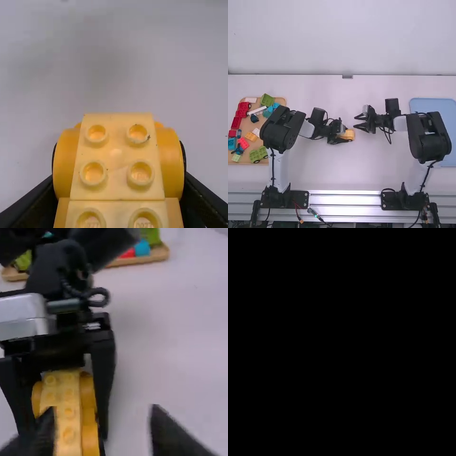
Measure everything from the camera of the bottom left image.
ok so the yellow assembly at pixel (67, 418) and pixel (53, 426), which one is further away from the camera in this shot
the yellow assembly at pixel (67, 418)

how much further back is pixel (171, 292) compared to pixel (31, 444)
29.1 centimetres

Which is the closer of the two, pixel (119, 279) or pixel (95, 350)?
pixel (95, 350)

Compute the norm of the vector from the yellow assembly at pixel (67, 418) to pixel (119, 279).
31.0 centimetres

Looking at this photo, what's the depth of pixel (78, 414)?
15.4 centimetres

